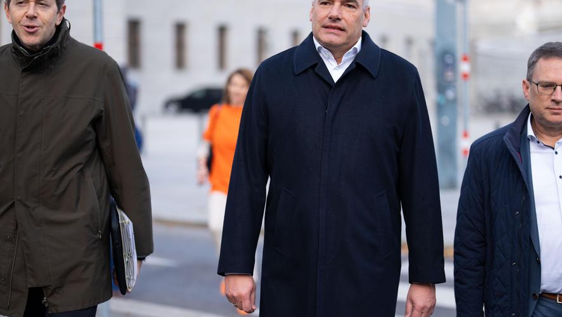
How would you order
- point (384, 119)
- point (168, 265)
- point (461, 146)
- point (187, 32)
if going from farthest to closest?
point (187, 32) → point (461, 146) → point (168, 265) → point (384, 119)

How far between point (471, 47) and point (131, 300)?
167ft

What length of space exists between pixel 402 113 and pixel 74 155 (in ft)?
4.12

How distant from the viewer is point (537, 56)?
3.35 metres

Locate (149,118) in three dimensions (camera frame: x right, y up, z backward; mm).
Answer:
(-5789, 1746, -39811)

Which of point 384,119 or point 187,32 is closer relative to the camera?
point 384,119

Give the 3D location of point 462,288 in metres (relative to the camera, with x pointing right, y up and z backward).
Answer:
(0.68, -0.49, -3.35)

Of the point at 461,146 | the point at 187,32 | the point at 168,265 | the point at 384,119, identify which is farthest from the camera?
the point at 187,32

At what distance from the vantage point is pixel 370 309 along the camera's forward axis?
3123mm

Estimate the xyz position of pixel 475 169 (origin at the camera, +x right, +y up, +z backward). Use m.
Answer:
(0.75, -0.04, -3.43)

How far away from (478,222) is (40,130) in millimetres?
1682

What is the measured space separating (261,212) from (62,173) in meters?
0.77

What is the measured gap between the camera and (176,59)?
46608mm

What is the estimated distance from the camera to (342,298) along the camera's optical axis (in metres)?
3.09

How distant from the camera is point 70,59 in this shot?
3.50 meters

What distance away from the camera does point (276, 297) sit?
3182 mm

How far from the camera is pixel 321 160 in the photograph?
10.2 ft

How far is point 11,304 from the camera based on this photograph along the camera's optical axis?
3.38m

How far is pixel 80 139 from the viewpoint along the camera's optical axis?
3.44 metres

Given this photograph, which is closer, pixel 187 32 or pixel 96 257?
pixel 96 257

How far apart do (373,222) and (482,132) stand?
2593cm

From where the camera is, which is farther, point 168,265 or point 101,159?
point 168,265

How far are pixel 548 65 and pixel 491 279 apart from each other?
32.4 inches
